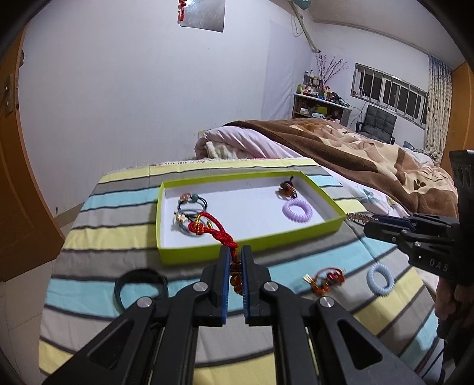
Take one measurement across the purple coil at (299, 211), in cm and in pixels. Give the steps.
Actual size ≈ 5.1 cm
Endpoints: (284, 204), (311, 217)
Size in the image = sqrt((311 - 284)^2 + (217 - 204)^2) = 30 px
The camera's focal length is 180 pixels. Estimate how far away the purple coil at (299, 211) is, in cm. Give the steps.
Distance from the camera = focal length * actual size / size in the image = 180 * 5.1 / 30 = 30.6 cm
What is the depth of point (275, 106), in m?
1.877
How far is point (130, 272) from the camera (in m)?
0.173
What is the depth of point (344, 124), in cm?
188.1
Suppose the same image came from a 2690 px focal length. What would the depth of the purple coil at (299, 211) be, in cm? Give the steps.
Distance from the camera = focal length * actual size / size in the image = 2690 * 5.1 / 30 = 457.3 cm
